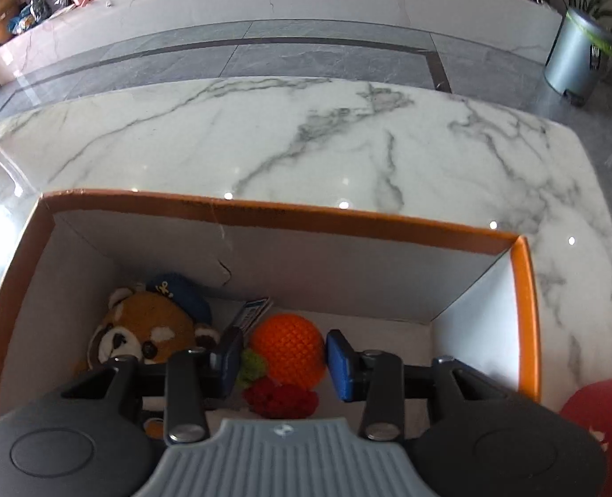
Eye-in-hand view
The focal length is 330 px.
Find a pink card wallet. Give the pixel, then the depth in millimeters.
I don't see the pink card wallet anywhere in the frame.
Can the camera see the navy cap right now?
yep
